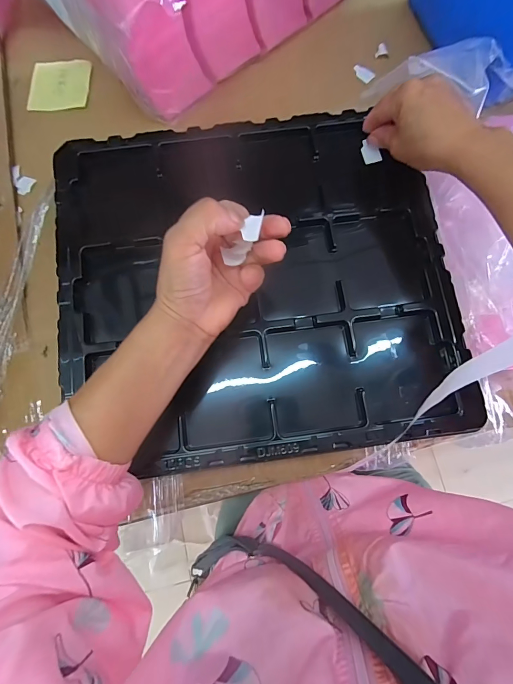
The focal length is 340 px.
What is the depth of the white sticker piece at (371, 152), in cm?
35.9
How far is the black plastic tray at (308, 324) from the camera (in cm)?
33.6
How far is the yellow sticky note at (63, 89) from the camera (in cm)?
43.9
